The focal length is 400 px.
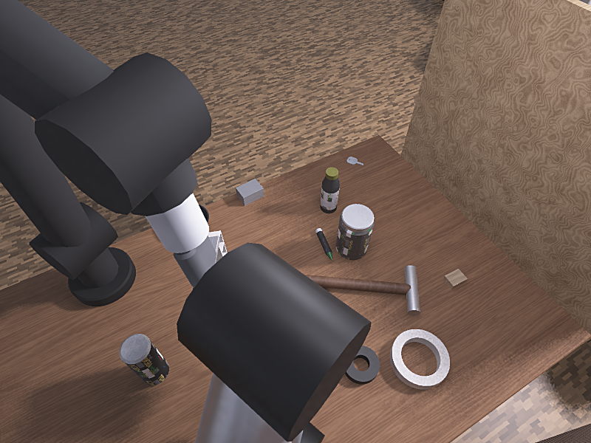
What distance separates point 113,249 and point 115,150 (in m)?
0.67

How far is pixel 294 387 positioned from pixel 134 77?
11.25 inches

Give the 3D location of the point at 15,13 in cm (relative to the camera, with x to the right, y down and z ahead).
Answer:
(-24.1, -17.9, 34.4)

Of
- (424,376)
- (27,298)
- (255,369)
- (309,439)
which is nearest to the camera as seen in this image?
(255,369)

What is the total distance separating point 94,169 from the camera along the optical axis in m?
0.33

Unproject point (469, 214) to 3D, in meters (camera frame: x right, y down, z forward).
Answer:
(0.525, -0.021, 1.203)

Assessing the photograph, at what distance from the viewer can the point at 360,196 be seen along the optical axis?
106.4 centimetres

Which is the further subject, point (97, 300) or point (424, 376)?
point (97, 300)

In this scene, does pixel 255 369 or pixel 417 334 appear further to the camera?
pixel 417 334

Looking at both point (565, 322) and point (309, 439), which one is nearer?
point (309, 439)

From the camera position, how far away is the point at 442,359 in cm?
77.7

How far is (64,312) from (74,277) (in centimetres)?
15.9

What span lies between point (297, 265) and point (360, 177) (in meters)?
0.33

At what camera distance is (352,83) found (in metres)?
2.49

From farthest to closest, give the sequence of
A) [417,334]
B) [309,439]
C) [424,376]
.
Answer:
[417,334] > [424,376] > [309,439]

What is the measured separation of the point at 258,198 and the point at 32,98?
728mm

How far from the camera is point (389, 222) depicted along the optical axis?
1011mm

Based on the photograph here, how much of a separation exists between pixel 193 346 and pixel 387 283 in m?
0.64

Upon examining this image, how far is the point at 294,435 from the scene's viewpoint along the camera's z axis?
0.957 feet

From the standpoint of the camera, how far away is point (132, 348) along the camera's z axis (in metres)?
0.68

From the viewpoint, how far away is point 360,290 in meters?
0.88

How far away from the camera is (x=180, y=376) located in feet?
2.56

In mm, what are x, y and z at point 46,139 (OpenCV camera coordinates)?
(-213, -71, 341)
